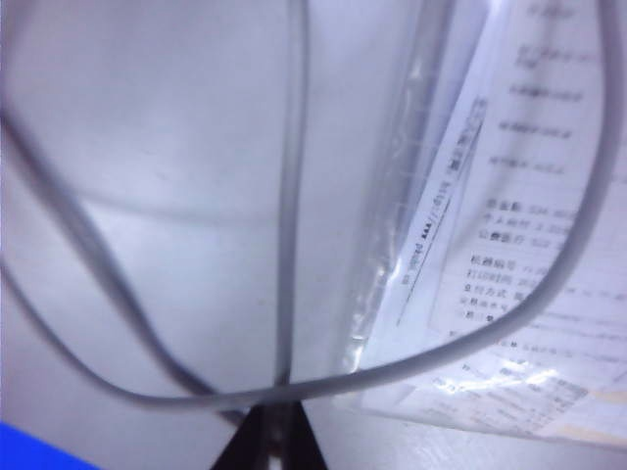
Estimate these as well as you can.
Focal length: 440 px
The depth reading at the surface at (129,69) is 14.3cm.
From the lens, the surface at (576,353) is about 15.7cm away.
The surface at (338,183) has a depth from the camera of 15.2cm.
